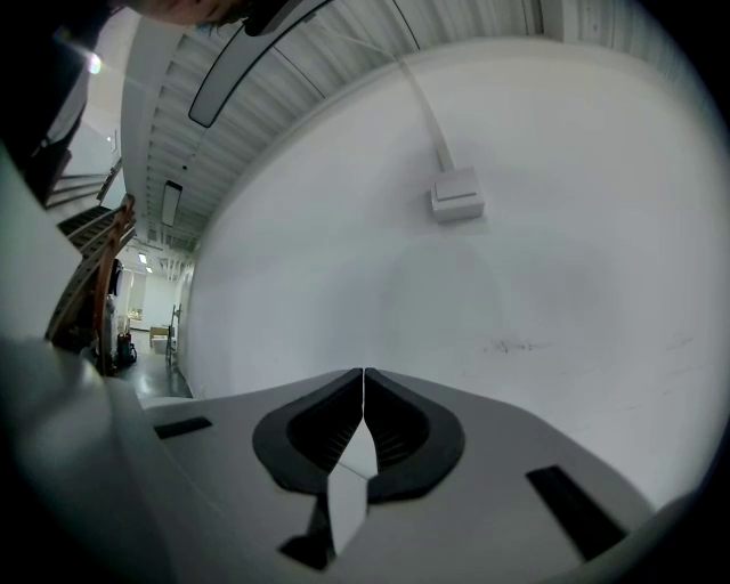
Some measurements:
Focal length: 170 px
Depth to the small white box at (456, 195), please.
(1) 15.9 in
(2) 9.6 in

(2)

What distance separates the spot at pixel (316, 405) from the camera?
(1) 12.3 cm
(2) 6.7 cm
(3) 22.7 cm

(2)

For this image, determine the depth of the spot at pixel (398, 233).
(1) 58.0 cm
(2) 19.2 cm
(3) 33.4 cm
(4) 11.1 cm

(3)

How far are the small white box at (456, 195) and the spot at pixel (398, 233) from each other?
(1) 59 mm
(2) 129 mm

(2)

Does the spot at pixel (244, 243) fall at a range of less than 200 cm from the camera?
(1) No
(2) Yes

(2)

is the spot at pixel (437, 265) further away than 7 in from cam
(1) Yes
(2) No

(1)

